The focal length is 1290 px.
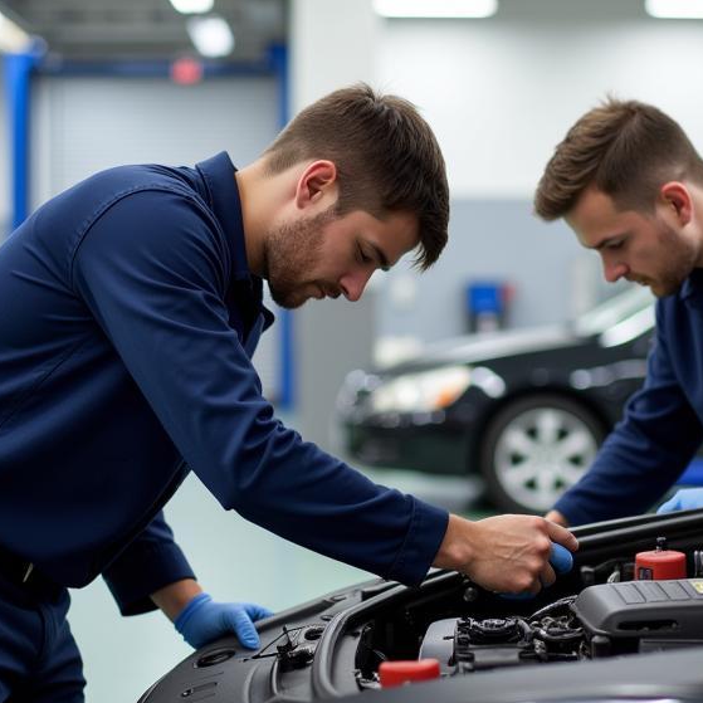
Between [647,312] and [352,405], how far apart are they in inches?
59.4

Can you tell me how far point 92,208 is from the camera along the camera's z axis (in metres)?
1.53

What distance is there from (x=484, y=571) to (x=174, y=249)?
512 mm

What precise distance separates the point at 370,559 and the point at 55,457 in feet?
1.33

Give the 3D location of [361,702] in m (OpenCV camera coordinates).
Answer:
(0.01, 0.27, 1.01)

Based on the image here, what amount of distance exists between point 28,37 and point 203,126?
7.63 ft

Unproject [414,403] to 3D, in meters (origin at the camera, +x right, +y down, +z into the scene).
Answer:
(0.30, 0.25, 6.18)

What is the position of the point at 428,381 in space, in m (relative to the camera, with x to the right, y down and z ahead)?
(0.37, 0.15, 6.25)

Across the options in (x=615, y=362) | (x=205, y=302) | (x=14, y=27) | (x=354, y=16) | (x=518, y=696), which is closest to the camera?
(x=518, y=696)

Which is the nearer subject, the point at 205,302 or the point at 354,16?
the point at 205,302

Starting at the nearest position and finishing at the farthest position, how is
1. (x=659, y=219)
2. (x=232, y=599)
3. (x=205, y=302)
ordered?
(x=205, y=302) < (x=659, y=219) < (x=232, y=599)

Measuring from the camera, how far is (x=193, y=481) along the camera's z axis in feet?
27.4

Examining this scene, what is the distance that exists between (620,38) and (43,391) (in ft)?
41.5

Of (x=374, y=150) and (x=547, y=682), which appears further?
(x=374, y=150)

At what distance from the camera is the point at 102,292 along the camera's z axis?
1471mm

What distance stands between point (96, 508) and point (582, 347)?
473 cm

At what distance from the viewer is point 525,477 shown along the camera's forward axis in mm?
6075

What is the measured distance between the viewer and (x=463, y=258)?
13.3 meters

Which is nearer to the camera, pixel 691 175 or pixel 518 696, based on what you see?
pixel 518 696

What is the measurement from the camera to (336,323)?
26.3ft

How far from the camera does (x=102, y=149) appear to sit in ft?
50.2

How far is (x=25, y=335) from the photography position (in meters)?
1.56

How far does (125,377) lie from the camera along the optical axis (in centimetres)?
155
